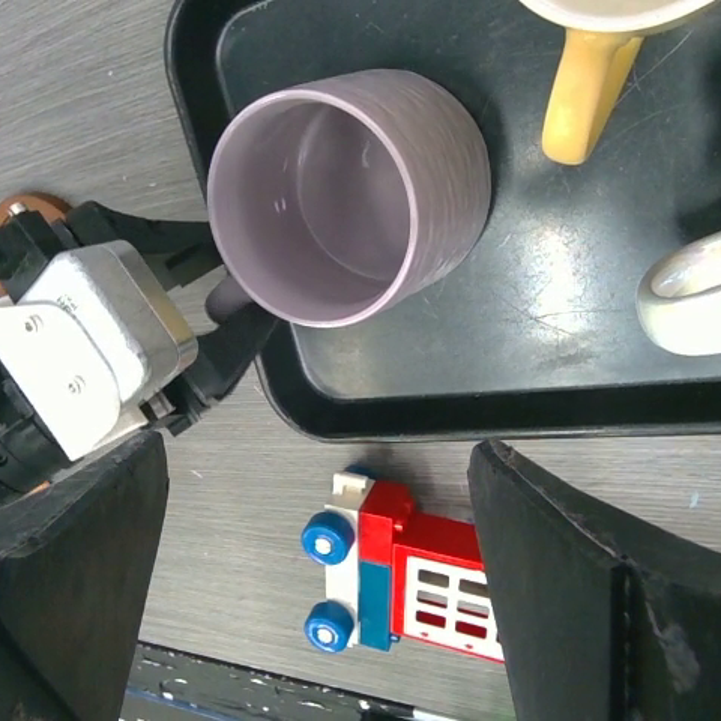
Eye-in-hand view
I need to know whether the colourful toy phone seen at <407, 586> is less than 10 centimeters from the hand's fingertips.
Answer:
no
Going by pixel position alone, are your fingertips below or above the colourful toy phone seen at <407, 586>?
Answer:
above
